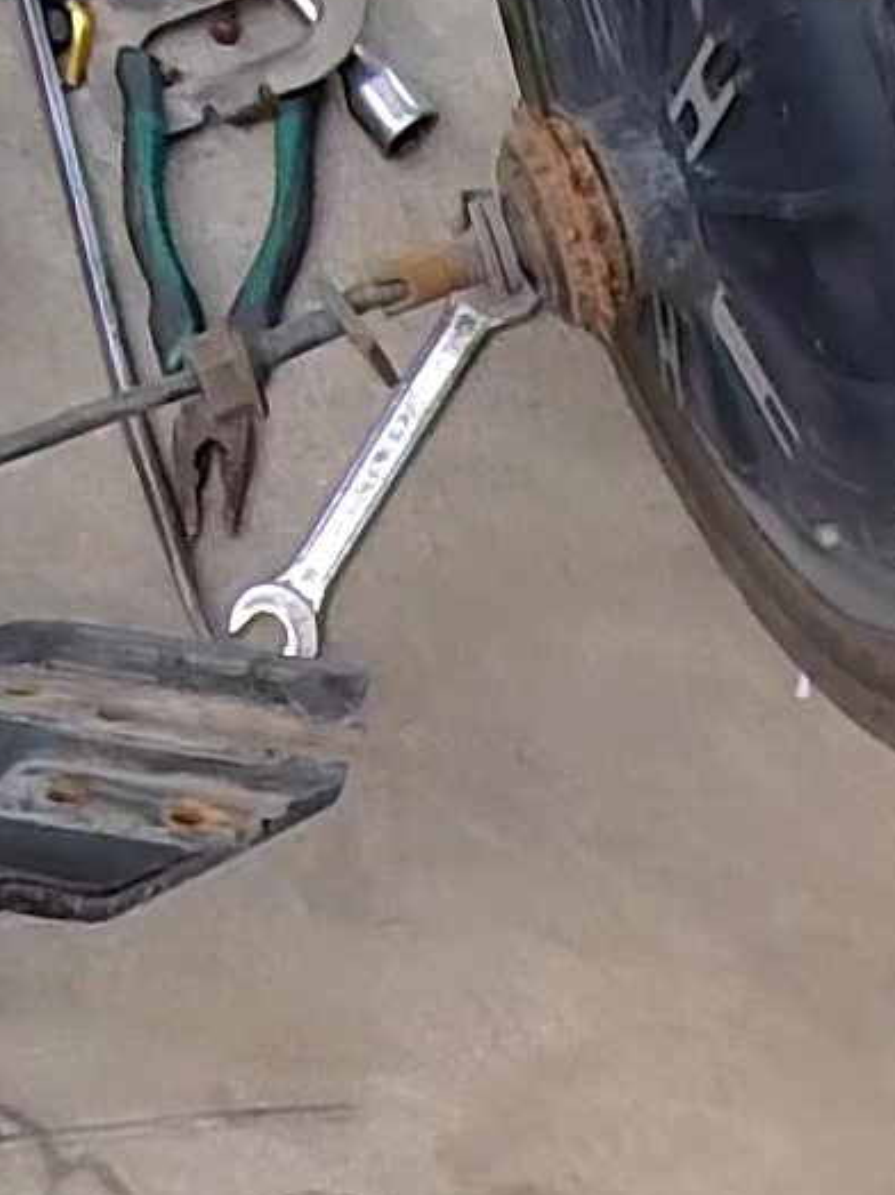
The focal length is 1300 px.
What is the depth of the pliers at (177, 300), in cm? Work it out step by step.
Edges: (125, 51), (233, 534)
True span parallel to the image plane ≈ 19.4 cm
Apparent span = sqrt((233 - 125)^2 + (534 - 51)^2) = 495 px
Distance = focal length * true span / apparent span = 1300 * 19.4 / 495 = 50.9 cm
